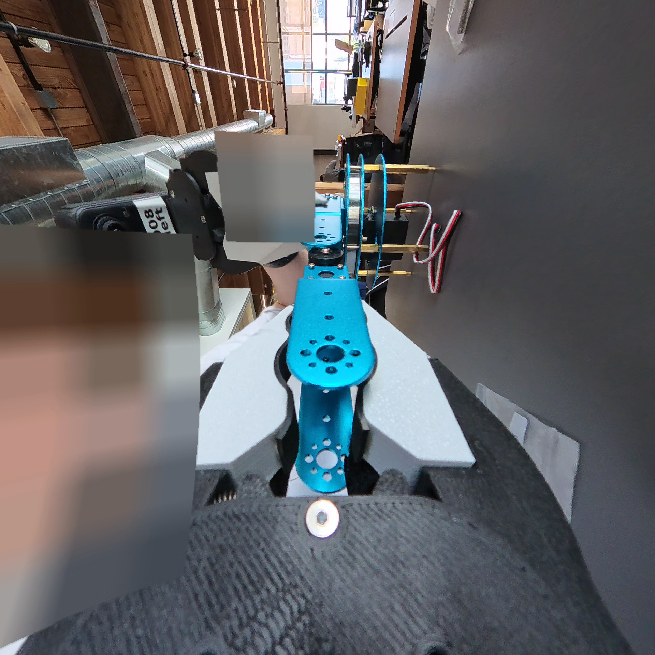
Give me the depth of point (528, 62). 0.12 metres
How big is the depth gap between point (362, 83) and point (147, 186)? 0.71 metres
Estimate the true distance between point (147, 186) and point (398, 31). 2.23 metres
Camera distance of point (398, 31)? 1.80 metres
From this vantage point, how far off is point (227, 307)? 3.88 metres
